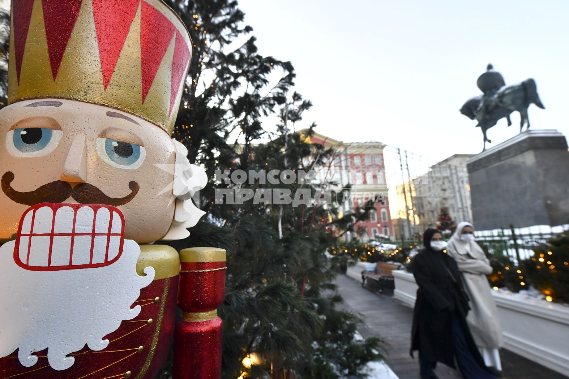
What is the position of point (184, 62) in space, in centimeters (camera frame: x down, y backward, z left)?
(-58, -128, 46)

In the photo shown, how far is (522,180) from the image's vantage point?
7443mm

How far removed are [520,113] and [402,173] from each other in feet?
15.8

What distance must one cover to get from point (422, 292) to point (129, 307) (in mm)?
3437

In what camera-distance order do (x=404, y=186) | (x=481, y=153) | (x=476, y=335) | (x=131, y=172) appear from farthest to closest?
(x=404, y=186)
(x=481, y=153)
(x=476, y=335)
(x=131, y=172)

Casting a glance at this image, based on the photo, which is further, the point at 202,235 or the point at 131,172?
the point at 202,235

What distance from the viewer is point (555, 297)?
380 centimetres

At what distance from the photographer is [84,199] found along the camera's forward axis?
900mm

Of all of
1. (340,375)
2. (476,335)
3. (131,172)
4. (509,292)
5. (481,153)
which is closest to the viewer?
(131,172)

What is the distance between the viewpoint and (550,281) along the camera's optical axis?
3812mm

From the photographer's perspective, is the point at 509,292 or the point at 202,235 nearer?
the point at 202,235

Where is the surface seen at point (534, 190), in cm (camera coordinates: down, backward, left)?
(2, -708, -651)

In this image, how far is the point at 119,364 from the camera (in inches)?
32.5

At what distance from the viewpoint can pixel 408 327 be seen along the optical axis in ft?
17.8

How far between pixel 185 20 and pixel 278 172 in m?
1.43

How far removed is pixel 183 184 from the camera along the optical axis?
1091 millimetres

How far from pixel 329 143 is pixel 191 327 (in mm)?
6246

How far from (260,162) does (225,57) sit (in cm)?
106

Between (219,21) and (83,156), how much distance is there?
6.41 feet

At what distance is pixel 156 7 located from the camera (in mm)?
1114

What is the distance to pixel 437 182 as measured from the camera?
19265 mm

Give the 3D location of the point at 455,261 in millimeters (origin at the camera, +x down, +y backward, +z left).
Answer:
(915, -3507, -2186)

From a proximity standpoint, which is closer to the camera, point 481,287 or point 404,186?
point 481,287
